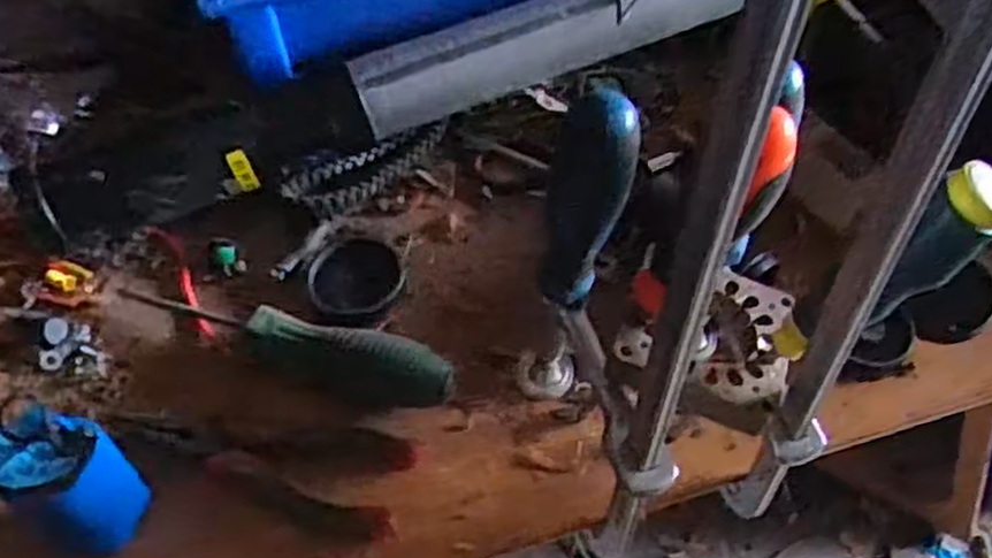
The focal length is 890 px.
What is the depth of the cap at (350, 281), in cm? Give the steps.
Opposite edges: (306, 280), (406, 280)
Physical size across the view: about 5.5 cm
Size in pixels = 406 - 306 = 100 px
Distance = focal length * physical size / size in pixels = 890 * 5.5 / 100 = 49.0 cm
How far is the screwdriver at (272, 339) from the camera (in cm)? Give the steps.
Opposite edges: (118, 294), (455, 370)
Physical size across the view: about 17.6 cm
Size in pixels = sqrt((455 - 118)^2 + (370 - 294)^2) = 345 px
Distance = focal length * physical size / size in pixels = 890 * 17.6 / 345 = 45.4 cm
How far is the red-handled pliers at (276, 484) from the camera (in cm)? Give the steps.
Opposite edges: (108, 427), (414, 461)
Physical size across the view: about 14.6 cm
Size in pixels = sqrt((414 - 108)^2 + (461 - 427)^2) = 308 px
Distance = focal length * physical size / size in pixels = 890 * 14.6 / 308 = 42.2 cm
